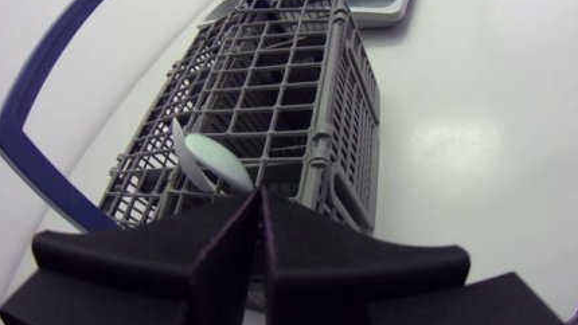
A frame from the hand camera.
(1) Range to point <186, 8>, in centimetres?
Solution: 70.2 centimetres
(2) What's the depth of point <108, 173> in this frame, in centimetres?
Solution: 44.0 centimetres
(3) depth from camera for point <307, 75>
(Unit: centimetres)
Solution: 17.4 centimetres
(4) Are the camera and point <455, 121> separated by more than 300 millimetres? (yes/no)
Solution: no
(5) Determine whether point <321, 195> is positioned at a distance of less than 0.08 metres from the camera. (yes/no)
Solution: no
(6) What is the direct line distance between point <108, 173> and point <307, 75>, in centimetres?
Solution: 41.4 centimetres
